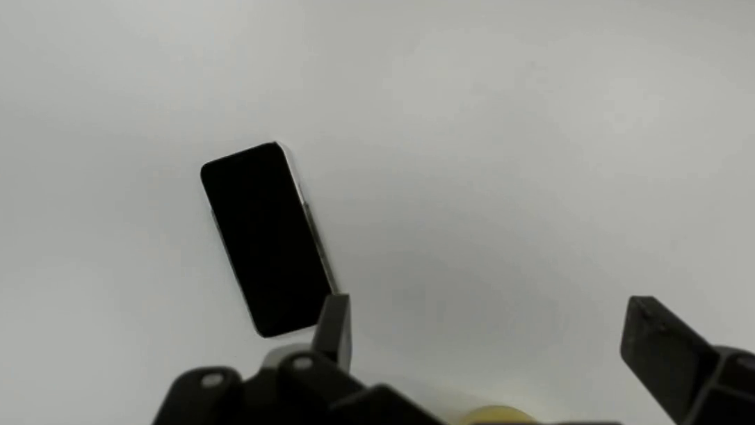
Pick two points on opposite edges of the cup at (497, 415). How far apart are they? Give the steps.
Actual size ≈ 5.3 cm
Endpoints: (460, 418), (527, 413)
Size in the image = √((527 − 460)² + (418 − 413)²) = 67 px
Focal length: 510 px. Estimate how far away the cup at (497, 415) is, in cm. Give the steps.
Depth = focal length × actual size / size in the image = 510 × 5.3 / 67 = 40.3 cm
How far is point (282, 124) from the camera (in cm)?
39.4
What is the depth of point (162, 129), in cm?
40.5
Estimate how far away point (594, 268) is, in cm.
38.5
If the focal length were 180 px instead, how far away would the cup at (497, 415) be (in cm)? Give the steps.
Depth = focal length × actual size / size in the image = 180 × 5.3 / 67 = 14.2 cm
